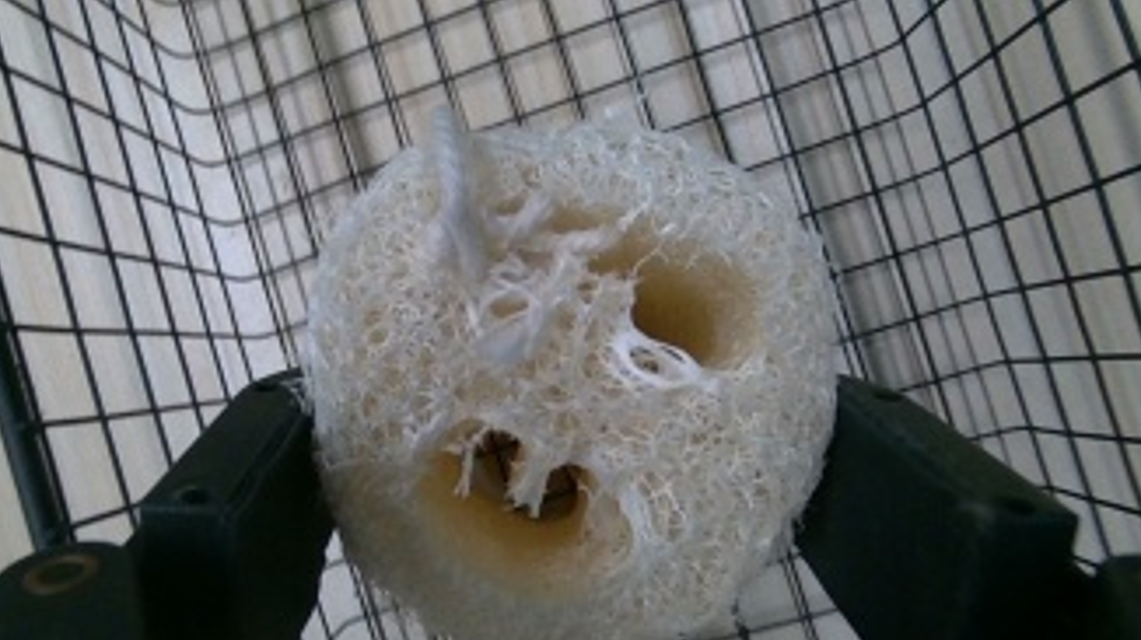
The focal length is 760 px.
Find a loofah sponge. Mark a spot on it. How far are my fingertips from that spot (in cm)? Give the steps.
Where the fingertips would meet: pixel (549, 404), depth ≈ 11.2 cm
Loofah sponge: pixel (568, 372), depth ≈ 6.9 cm
Forward = object depth - fingertip depth = 6.9 - 11.2 = -4.3 cm
Right of the fingertips ≈ -0.2 cm
Down from the fingertips ≈ -0.5 cm
Straight-line distance = sqrt(forward^2 + right^2 + down^2) = sqrt((-4.3)^2 + (-0.2)^2 + (-0.5)^2) = 4.3 cm
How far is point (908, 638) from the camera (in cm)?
7.2
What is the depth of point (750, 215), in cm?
6.7
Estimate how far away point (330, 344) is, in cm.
6.8
